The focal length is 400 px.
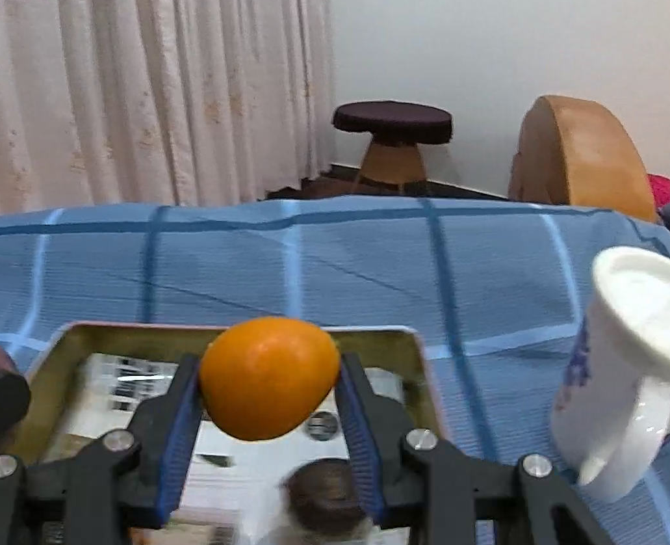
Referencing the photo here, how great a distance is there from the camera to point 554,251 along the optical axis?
27.5cm

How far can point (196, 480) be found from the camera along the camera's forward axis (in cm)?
16.6

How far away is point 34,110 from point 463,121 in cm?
217.3

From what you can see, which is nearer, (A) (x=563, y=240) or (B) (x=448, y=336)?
(B) (x=448, y=336)

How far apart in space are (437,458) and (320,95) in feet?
7.940

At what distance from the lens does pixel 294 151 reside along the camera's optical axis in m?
2.158

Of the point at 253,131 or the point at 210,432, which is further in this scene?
the point at 253,131

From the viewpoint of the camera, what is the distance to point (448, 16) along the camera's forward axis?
6.147 ft

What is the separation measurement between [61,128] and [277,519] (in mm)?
1235

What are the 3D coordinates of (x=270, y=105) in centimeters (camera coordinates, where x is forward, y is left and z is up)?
(188.1, 30.9, 84.7)

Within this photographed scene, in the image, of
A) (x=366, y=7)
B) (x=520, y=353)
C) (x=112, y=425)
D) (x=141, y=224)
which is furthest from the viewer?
(x=366, y=7)

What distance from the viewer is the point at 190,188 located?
1.471m

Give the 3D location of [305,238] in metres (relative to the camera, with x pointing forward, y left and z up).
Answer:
(0.277, 0.020, 0.024)

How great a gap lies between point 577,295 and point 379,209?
0.549 ft

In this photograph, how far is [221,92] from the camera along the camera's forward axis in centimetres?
151.9

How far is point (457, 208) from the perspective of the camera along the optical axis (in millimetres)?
294

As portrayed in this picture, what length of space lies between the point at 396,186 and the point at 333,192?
1.388ft

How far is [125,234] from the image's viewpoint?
0.273 metres

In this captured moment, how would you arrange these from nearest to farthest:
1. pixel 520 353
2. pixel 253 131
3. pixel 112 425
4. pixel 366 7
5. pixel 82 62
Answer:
pixel 112 425
pixel 520 353
pixel 82 62
pixel 253 131
pixel 366 7

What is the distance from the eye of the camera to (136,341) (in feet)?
0.673

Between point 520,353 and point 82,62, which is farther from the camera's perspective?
point 82,62

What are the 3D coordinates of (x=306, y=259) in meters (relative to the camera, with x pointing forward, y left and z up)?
(0.272, 0.019, 0.009)

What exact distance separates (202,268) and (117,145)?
3.928 feet
